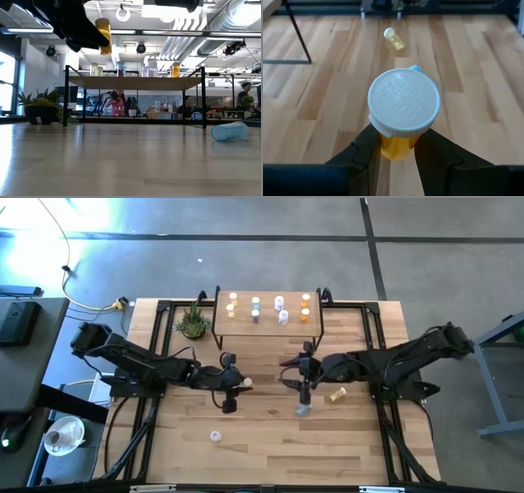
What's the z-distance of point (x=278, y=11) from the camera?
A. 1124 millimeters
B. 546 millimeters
B.

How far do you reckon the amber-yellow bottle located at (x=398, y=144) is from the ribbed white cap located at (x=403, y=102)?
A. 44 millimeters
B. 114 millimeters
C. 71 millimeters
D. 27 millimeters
D.

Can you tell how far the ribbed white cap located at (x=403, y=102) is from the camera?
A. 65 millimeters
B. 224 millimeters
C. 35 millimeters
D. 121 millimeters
A.

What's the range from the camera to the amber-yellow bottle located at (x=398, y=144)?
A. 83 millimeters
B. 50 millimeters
A.

